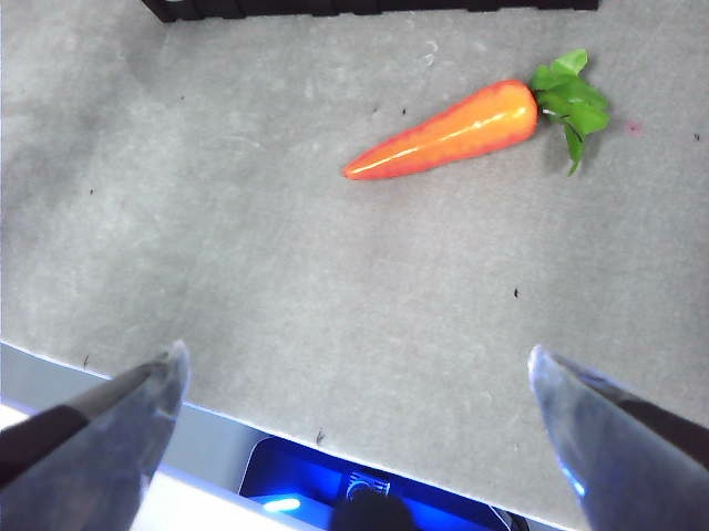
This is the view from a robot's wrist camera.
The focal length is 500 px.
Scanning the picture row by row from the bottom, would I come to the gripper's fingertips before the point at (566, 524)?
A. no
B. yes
A. no
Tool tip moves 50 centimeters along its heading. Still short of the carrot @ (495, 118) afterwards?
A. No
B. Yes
A. No
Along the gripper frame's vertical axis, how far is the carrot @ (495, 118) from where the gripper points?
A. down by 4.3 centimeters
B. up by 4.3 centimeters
B. up by 4.3 centimeters
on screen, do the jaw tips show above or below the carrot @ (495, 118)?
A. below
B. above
A. below
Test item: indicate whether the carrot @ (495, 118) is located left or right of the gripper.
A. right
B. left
A. right
